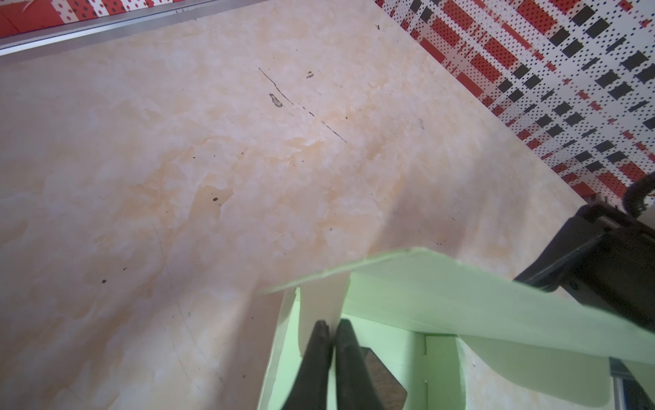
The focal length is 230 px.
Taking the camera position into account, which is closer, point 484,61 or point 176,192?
point 176,192

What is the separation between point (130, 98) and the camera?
0.740 ft

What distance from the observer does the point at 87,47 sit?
0.231m

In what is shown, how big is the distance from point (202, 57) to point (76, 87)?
12.0 cm

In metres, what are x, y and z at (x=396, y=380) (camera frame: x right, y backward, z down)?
(0.055, -0.197, 0.141)

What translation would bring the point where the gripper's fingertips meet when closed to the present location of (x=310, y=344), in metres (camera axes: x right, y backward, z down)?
(-0.007, 0.014, -0.005)

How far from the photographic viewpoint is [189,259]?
190 millimetres

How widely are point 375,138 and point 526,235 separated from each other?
27.8 cm

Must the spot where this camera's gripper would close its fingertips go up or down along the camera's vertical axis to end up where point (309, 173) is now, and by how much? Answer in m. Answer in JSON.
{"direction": "up", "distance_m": 0.082}

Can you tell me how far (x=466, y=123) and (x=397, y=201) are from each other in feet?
0.827

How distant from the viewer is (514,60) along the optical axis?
0.468 m

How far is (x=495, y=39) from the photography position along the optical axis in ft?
1.528

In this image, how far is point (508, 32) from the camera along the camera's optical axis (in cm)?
44.9

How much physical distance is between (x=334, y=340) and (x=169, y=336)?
15.0 cm

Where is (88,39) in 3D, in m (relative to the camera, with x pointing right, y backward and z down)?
(-0.253, -0.239, -0.157)

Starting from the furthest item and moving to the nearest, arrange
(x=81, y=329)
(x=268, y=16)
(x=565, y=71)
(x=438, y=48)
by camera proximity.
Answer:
(x=438, y=48) > (x=565, y=71) > (x=268, y=16) > (x=81, y=329)

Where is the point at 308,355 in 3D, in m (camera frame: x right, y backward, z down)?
(-0.008, -0.074, 0.046)

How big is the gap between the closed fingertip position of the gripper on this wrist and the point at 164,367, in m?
0.145

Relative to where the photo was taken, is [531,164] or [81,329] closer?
[81,329]

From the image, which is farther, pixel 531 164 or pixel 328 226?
pixel 531 164

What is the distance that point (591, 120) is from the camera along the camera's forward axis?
45.5 centimetres

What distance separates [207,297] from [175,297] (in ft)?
0.074

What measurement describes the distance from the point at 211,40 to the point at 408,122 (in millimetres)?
293

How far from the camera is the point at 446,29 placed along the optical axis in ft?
1.646

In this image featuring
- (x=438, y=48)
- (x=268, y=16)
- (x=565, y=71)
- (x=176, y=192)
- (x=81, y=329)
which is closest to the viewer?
(x=81, y=329)

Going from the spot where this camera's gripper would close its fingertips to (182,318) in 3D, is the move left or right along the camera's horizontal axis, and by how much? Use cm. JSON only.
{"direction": "left", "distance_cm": 11.2}

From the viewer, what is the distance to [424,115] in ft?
1.282
